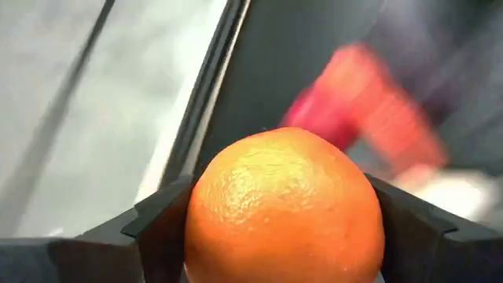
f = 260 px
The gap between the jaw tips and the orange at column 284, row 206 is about 4.1 cm.
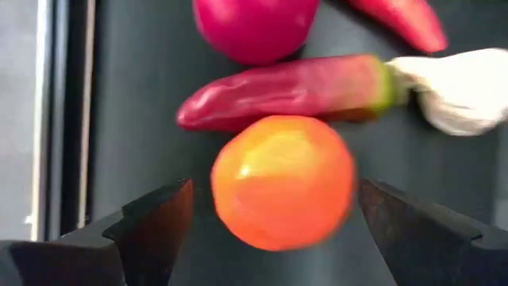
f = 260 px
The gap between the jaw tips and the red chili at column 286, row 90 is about 6.0 cm.
